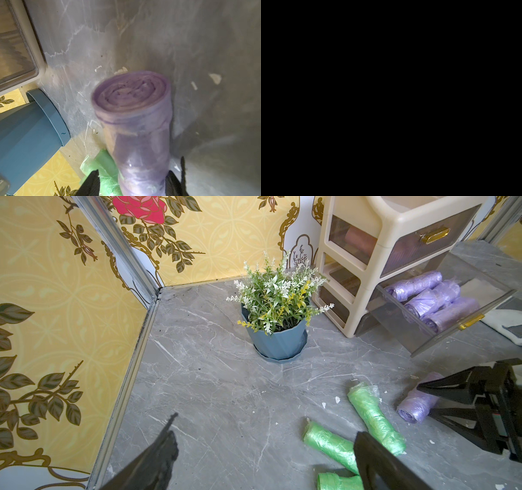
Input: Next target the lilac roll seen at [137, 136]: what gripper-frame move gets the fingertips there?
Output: 0.3 centimetres to the right, 4.6 centimetres up, 1.4 centimetres back
